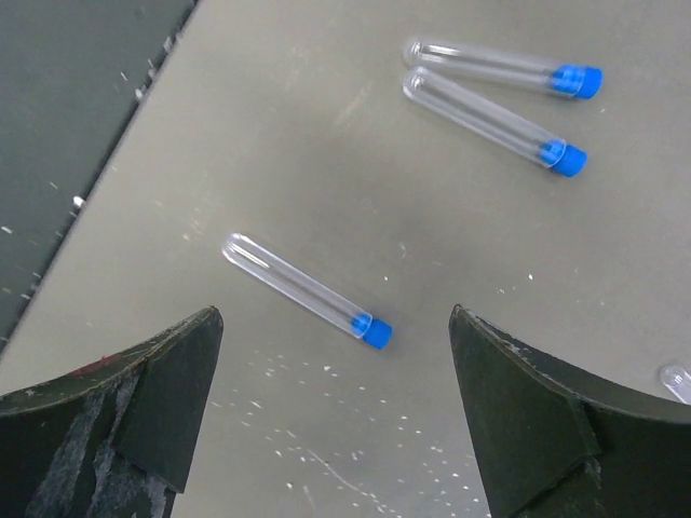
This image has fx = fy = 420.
Input: If a bug swapped left and right in a detector, which object would it wrongly call the left one, the blue cap at [577, 81] or the blue-capped test tube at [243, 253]?
Output: the blue cap
Input: On which side of the blue-capped test tube, left or right as the camera sees it, should a brace go so it doesn't tip when the gripper pulls it sideways?
Output: right
Input: If the image is split into two equal columns numbered 0 and 1 from the right, which holds the blue cap at [577, 81], column 1 or column 0?
Output: column 0
